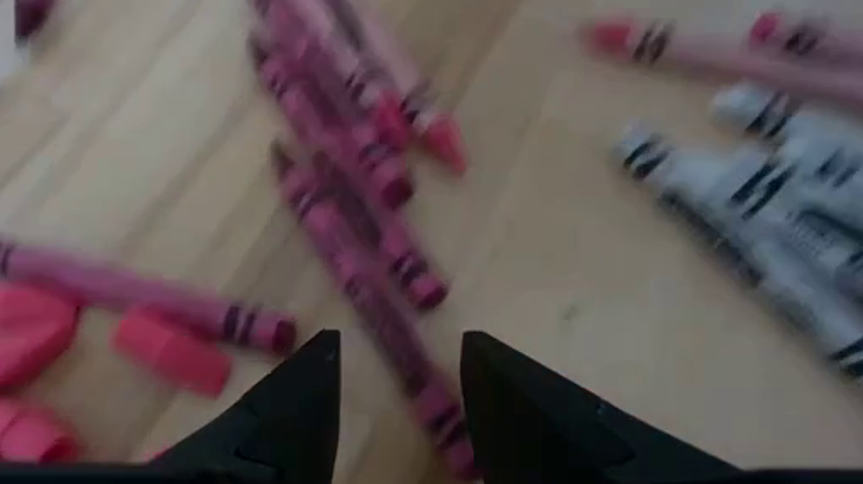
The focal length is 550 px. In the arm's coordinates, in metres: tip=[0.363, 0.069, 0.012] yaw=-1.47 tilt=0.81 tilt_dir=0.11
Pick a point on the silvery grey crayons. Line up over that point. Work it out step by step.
Silvery grey crayons: pixel (782, 209)
Where the gripper would land: (404, 367)
Error right in the picture ≈ 0.091 m
Error up in the picture ≈ 0.036 m
Picture right, in the arm's axes = (cos(yaw), sin(yaw)) = (cos(-1.47), sin(-1.47)) = (0.101, -0.995)
Picture up, in the arm's axes = (-sin(yaw), cos(yaw)) = (0.995, 0.101)
Move = error right × picture right + error up × picture up = 0.091 × (0.101, -0.995) + 0.036 × (0.995, 0.101) = (0.045, -0.087) m
New position = tip + move = (0.363, 0.069) + (0.045, -0.087) = (0.408, -0.018) m
Distance to move = √(0.045² + (-0.087)²) = 0.098 m
Already lined up (within 0.02 m)? 0.098 ≥ 0.02, so no
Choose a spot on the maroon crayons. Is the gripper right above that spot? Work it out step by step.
Maroon crayons: pixel (351, 209)
Where the gripper would land: (404, 367)
Error right in the picture ≈ -0.011 m
Error up in the picture ≈ 0.036 m
Picture right, in the arm's axes = (cos(yaw), sin(yaw)) = (cos(-1.47), sin(-1.47)) = (0.101, -0.995)
Picture up, in the arm's axes = (-sin(yaw), cos(yaw)) = (0.995, 0.101)
Move = error right × picture right + error up × picture up = -0.011 × (0.101, -0.995) + 0.036 × (0.995, 0.101) = (0.035, 0.015) m
New position = tip + move = (0.363, 0.069) + (0.035, 0.015) = (0.398, 0.084) m
Distance to move = √(0.035² + 0.015²) = 0.038 m
Lined up (within 0.02 m)? 0.038 ≥ 0.02, so no
